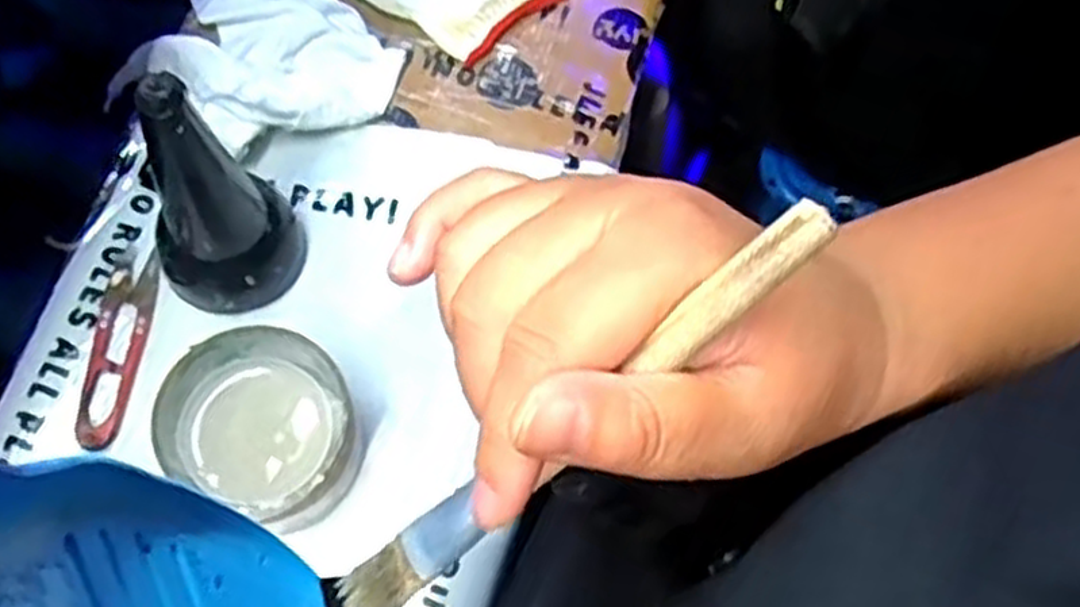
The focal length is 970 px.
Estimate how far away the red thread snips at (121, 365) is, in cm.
46.7
